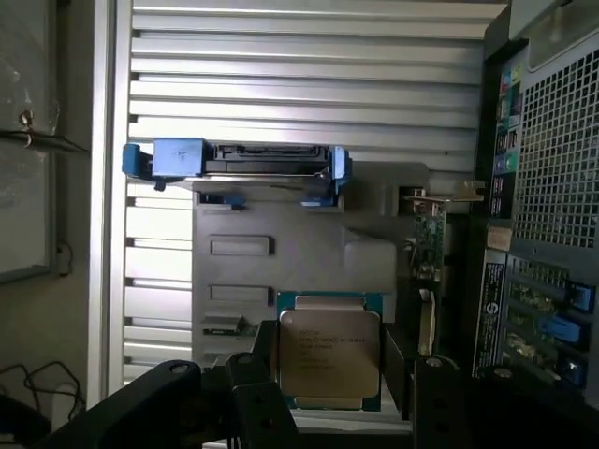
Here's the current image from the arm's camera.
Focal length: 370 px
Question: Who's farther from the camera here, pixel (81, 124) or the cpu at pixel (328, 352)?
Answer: Pixel (81, 124) is further away.

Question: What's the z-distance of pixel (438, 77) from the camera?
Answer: About 33.2 centimetres.

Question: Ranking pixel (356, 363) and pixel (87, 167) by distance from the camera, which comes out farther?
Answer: It's pixel (87, 167).

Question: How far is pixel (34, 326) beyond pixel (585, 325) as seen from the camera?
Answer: The gap is 102.8 centimetres.

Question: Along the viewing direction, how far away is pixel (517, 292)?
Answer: Somewhere near 28.3 centimetres.

